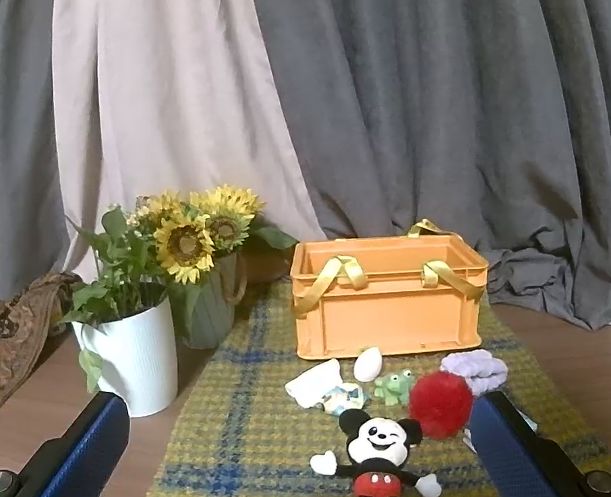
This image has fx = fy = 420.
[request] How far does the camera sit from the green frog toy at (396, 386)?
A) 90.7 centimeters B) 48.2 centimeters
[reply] B
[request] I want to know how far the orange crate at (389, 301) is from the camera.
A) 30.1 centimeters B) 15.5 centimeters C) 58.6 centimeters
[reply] C
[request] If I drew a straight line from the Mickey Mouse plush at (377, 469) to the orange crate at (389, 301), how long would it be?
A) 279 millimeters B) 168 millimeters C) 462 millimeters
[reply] A
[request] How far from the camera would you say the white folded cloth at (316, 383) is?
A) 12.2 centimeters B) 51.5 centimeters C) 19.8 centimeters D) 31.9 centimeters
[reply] B
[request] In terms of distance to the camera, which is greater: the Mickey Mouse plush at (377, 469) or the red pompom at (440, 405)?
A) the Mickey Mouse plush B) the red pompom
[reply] B
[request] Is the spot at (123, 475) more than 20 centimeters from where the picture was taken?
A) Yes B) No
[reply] A
